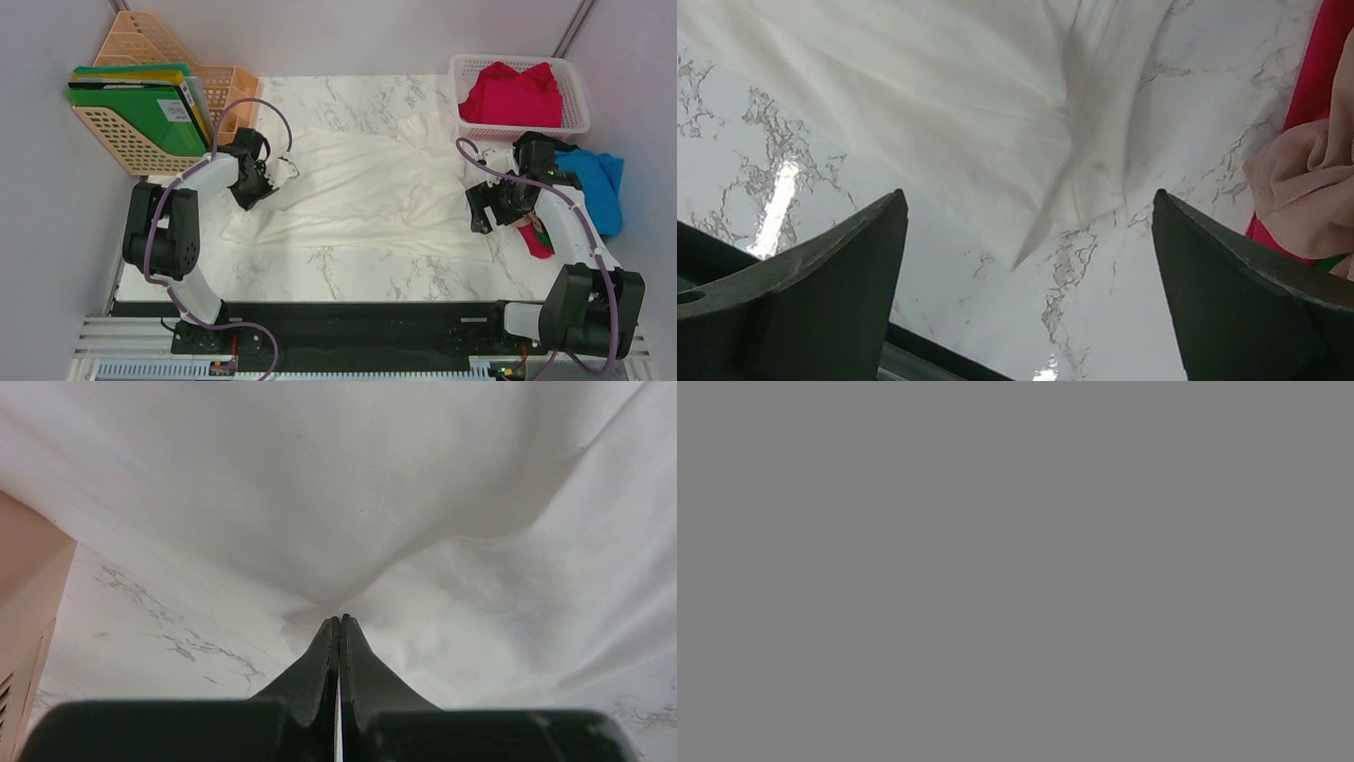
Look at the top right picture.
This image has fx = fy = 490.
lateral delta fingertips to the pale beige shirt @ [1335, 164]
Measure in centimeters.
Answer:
10.8 cm to the right
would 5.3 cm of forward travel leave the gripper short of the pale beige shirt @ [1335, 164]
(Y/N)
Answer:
N
